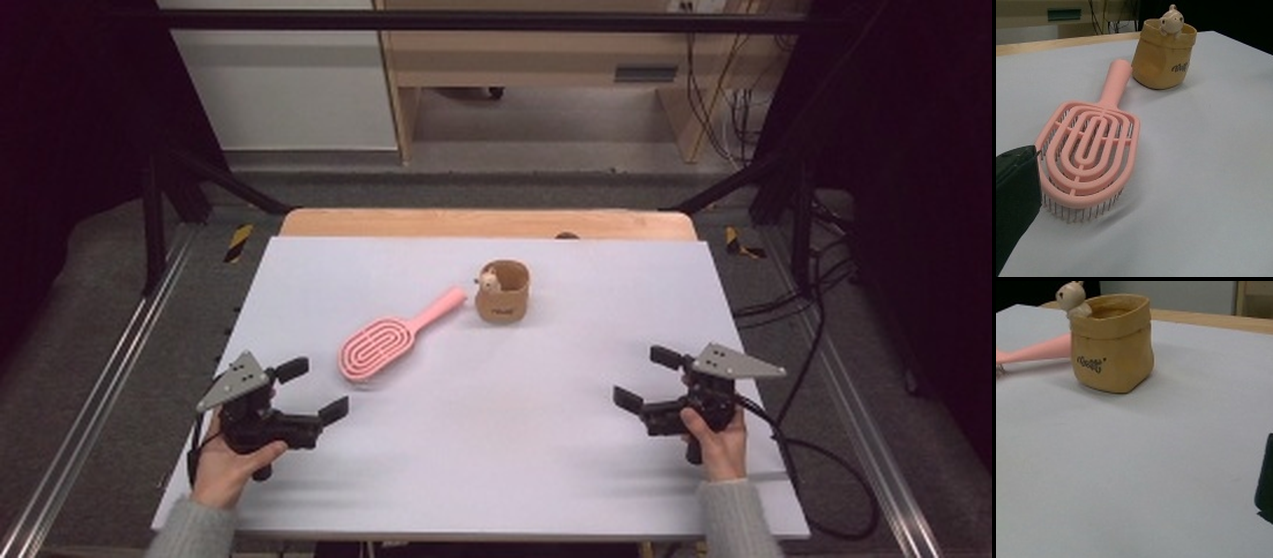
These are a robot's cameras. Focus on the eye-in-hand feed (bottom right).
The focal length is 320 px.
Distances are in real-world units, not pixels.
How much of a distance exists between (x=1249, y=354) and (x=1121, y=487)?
219 millimetres

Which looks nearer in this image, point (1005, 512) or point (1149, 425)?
point (1005, 512)

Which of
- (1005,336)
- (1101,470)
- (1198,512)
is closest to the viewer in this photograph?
(1198,512)

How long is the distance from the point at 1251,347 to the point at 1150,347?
12.0cm

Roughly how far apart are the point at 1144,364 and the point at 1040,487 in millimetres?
159

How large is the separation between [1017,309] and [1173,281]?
1075mm

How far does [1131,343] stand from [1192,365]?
86 millimetres

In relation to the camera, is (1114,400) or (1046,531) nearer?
(1046,531)

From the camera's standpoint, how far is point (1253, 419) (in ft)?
0.87

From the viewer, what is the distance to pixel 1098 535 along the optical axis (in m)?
0.18

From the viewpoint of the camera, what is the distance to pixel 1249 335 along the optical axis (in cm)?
39.5

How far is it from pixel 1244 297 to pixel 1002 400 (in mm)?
1360

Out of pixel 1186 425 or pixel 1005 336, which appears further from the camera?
pixel 1005 336

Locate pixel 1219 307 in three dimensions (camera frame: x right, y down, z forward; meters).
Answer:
(0.364, -0.490, 1.482)

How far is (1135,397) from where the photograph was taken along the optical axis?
306 millimetres

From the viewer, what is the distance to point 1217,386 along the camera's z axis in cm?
31.0

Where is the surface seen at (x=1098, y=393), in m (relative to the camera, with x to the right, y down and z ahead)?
(-0.037, -0.026, 0.320)

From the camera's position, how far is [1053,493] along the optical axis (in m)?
0.21

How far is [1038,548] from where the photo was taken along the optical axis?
180 millimetres

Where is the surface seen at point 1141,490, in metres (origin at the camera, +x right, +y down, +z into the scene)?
(0.004, 0.047, 0.212)

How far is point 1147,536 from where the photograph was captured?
18.3cm

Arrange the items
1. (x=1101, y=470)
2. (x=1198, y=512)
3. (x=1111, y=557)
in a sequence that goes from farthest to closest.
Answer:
(x=1101, y=470), (x=1198, y=512), (x=1111, y=557)

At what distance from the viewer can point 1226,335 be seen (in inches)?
15.73
